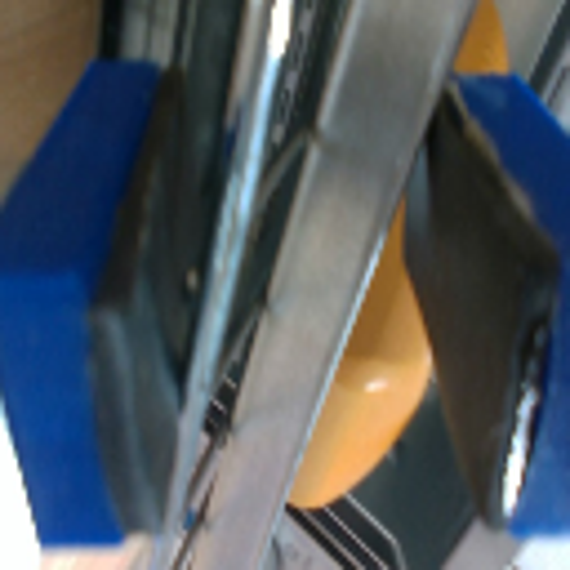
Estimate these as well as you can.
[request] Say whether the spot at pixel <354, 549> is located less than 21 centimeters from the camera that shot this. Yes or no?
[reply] no
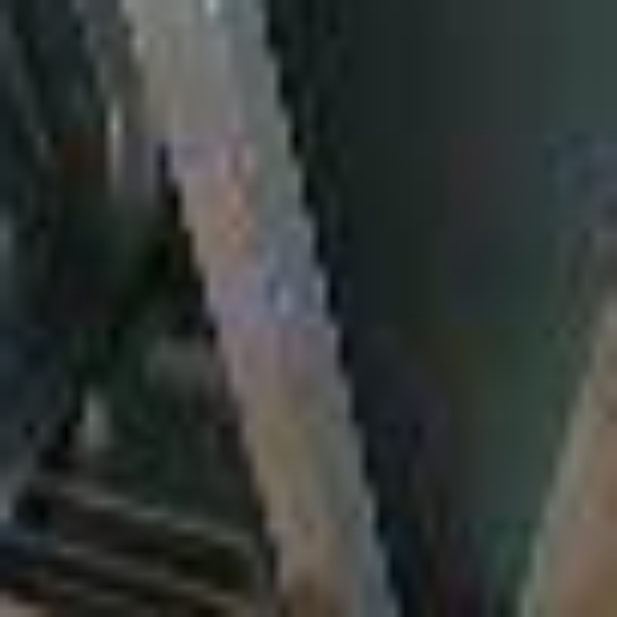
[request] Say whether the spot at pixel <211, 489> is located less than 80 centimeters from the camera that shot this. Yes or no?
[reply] yes
